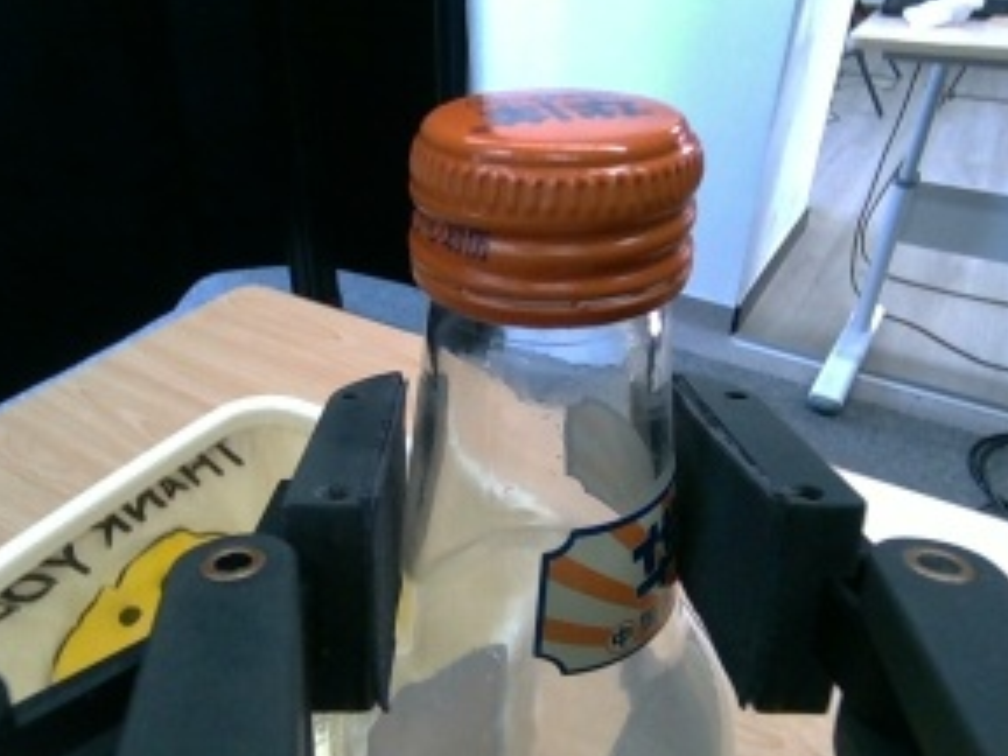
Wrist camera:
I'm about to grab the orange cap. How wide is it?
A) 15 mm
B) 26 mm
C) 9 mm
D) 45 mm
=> B)
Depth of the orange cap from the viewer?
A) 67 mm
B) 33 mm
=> A)
